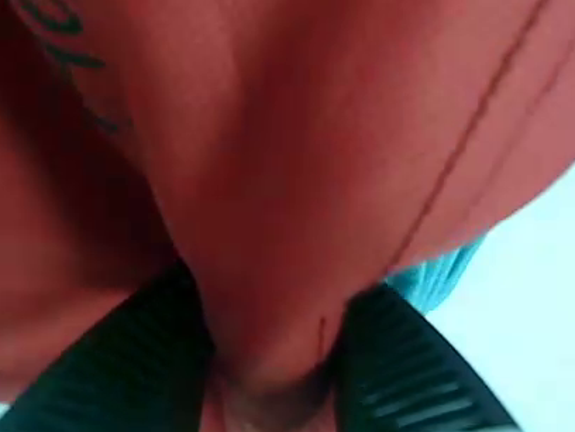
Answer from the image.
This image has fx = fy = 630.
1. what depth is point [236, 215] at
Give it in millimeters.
around 103 millimeters
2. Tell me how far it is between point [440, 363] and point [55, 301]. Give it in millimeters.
around 85 millimeters
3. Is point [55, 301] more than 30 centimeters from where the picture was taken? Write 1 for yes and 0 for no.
0
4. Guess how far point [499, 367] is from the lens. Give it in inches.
around 8.3 inches
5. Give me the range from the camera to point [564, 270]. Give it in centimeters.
around 20.8 centimeters
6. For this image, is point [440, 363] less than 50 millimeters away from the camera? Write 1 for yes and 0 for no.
0
